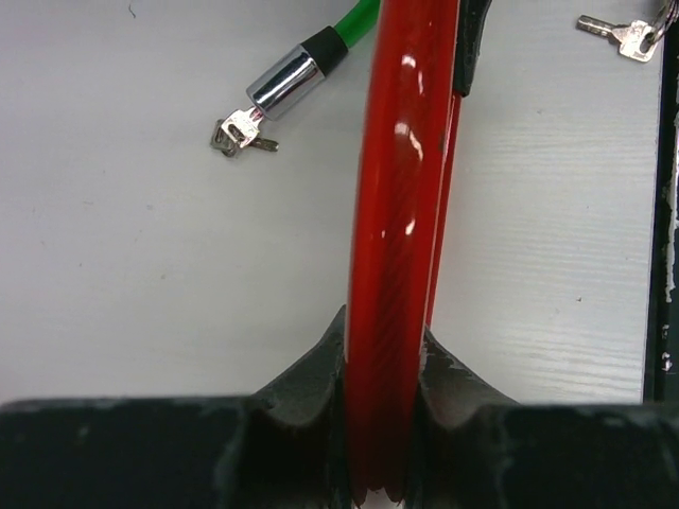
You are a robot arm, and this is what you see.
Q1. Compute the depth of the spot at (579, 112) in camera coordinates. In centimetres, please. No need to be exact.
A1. 22

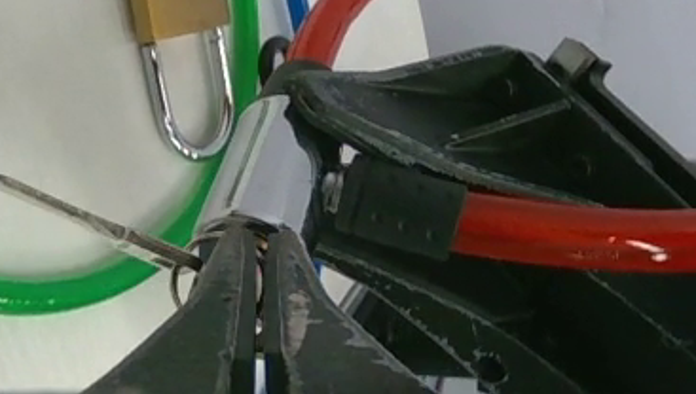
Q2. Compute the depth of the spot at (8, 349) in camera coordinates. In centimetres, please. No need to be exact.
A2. 28

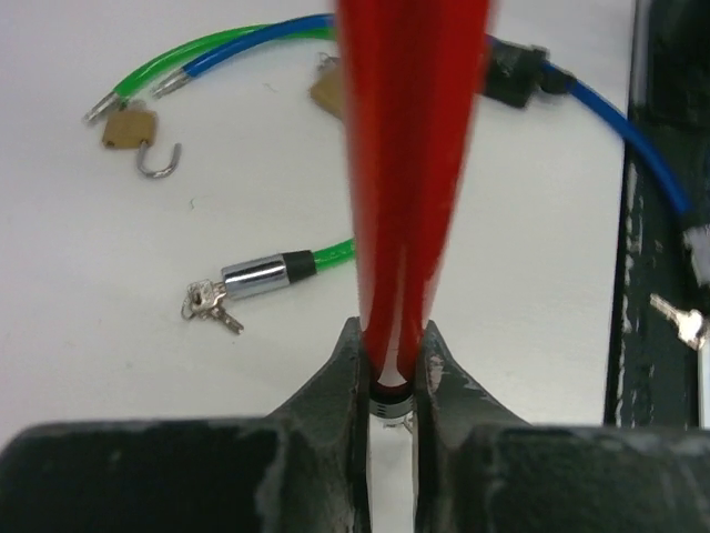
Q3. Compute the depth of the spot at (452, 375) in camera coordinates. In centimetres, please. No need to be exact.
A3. 10

